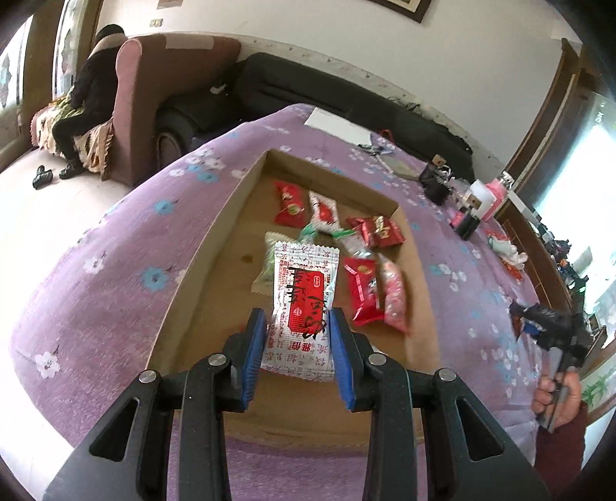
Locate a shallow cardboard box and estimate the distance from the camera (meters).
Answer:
(230, 246), 0.211 meters

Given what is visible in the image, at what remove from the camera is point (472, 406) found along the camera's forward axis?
4.5 cm

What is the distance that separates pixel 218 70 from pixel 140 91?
0.634 metres

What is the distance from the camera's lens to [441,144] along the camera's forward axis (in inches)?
51.59

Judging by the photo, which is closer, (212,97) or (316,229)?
(316,229)

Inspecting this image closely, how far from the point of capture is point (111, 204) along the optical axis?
1.033 metres

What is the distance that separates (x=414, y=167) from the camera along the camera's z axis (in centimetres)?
59.3

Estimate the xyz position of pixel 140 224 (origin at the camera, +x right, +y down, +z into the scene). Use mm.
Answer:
(-145, -26, 184)

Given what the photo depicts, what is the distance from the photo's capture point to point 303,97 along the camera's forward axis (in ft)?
4.281

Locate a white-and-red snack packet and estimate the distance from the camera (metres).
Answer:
(303, 304), 0.121 metres

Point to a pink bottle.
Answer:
(498, 192)

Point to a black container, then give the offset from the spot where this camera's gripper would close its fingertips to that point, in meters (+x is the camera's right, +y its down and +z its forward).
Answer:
(432, 185), offset (0.322, -0.194, 0.351)

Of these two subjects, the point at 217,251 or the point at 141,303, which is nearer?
the point at 141,303

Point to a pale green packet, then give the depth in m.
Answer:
(266,269), 0.191 m

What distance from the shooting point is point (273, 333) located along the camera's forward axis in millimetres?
113

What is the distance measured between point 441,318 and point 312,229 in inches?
7.77

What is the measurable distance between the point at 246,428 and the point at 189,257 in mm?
140

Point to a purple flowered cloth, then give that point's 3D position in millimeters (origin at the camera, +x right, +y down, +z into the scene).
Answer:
(115, 269), at (-145, 14, 148)

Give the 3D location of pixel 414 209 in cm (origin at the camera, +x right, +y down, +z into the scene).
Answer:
(22.8, -8.4, 41.5)

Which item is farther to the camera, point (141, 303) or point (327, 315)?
point (141, 303)

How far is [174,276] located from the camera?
170mm

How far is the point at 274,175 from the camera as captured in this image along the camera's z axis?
30.7 cm

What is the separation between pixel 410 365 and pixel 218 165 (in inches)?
12.40
